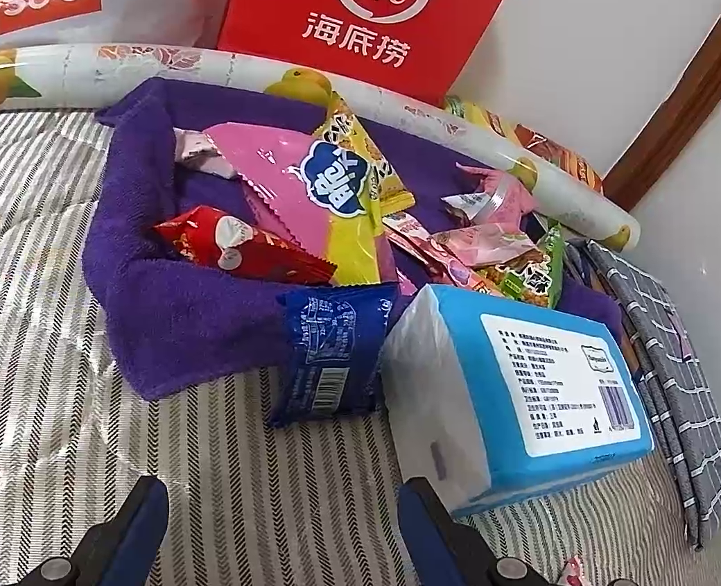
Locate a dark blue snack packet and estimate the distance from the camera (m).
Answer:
(333, 354), 0.164 m

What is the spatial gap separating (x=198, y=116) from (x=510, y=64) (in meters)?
0.436

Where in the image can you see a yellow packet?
[384,177]

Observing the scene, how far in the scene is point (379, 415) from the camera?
0.631ft

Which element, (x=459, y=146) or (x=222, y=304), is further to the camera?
(x=459, y=146)

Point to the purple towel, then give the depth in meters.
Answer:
(166, 309), 0.141 meters

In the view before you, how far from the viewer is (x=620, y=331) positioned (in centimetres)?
29.5

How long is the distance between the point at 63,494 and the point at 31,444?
0.075 ft

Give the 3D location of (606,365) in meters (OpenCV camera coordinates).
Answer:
(0.141, 0.033, 0.209)

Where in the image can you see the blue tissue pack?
(520, 378)

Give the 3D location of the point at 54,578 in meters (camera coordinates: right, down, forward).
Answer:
(-0.055, 0.051, 0.049)

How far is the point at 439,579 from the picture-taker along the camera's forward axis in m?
0.074

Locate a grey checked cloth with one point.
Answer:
(679, 378)

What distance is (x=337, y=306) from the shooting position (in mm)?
166

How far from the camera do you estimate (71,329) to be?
0.151 m

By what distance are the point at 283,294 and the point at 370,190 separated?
0.065 m

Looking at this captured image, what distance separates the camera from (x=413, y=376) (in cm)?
17.7

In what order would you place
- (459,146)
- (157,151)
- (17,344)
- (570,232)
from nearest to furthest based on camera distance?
(17,344)
(157,151)
(459,146)
(570,232)

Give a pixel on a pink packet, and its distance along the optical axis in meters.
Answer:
(277,170), 0.174 meters

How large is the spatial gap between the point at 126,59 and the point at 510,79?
0.479 meters

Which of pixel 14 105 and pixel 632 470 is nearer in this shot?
pixel 14 105

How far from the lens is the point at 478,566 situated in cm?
7.1

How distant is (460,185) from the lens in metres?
0.370
